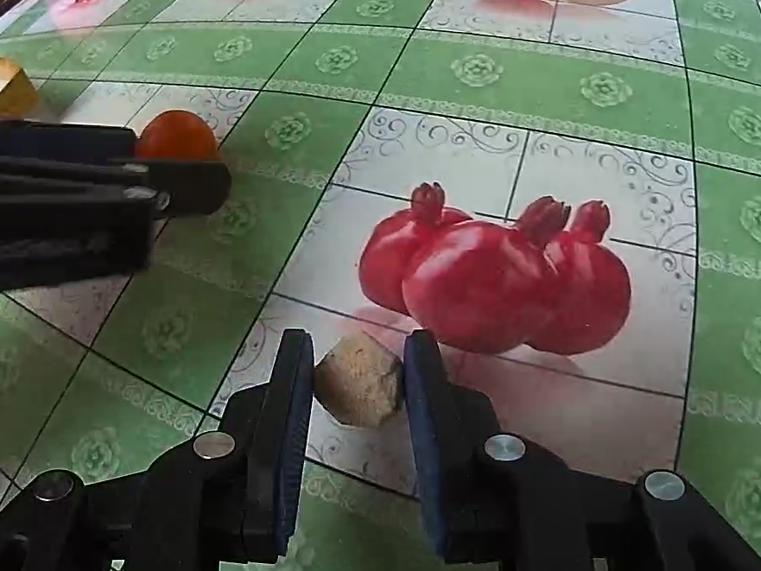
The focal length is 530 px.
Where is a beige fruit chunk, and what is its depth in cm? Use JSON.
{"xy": [358, 390], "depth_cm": 11.5}
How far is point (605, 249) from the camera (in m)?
0.158
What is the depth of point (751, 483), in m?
0.099
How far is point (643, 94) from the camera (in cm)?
19.8
